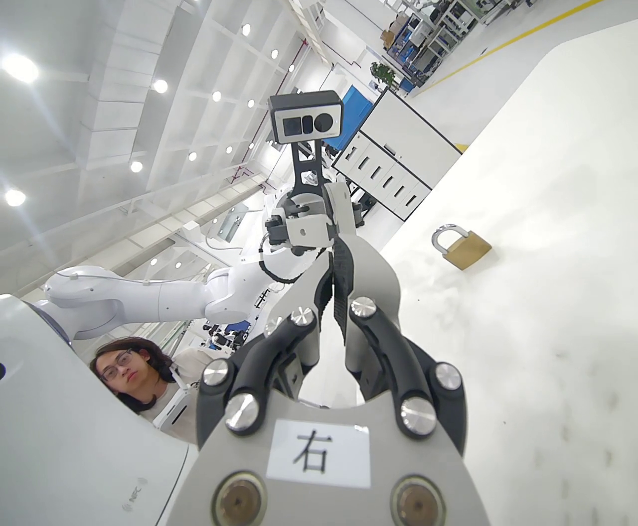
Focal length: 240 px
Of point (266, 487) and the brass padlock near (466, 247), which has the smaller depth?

point (266, 487)

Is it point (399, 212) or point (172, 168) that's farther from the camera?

point (172, 168)

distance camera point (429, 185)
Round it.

7 ft

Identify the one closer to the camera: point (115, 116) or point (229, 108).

point (115, 116)

